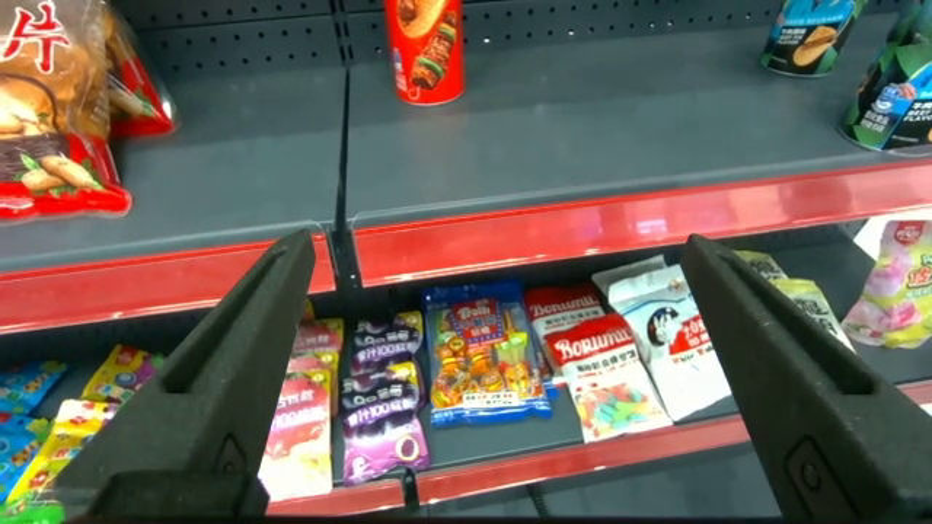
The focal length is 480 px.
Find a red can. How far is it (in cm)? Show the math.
Position in the image: (425, 66)
Opposite edges: (391, 53), (462, 50)
Size in the image = sqrt((462 - 391)^2 + (53 - 50)^2) = 71 px
Physical size ≈ 6.3 cm
Depth = focal length * physical size / size in the image = 480 * 6.3 / 71 = 42.6 cm
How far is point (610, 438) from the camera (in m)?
0.630
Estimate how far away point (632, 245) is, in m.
0.341
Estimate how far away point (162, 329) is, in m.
0.758
